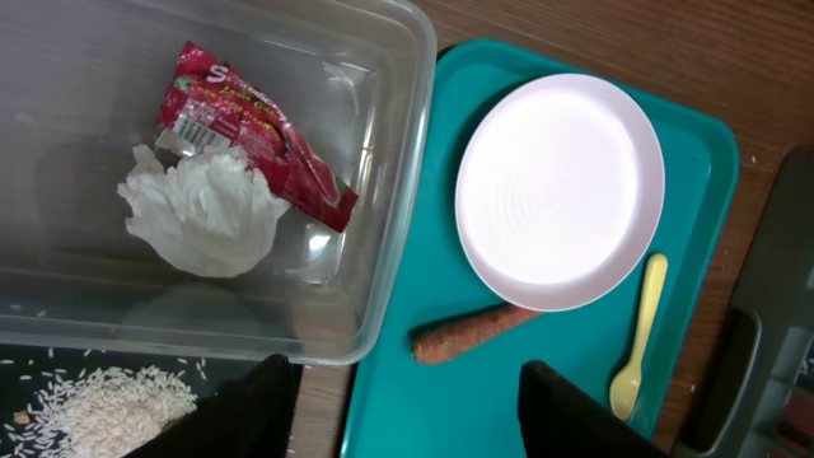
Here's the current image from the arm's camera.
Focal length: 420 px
I'm trying to aim at the red wrapper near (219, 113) — tell me the sideways and up/down shift. left 11.8cm / up 2.4cm
From fingertips to the white bowl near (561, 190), what's the distance? 28.8cm
how much further does the gripper need to advance to be level with the red wrapper 19.4cm
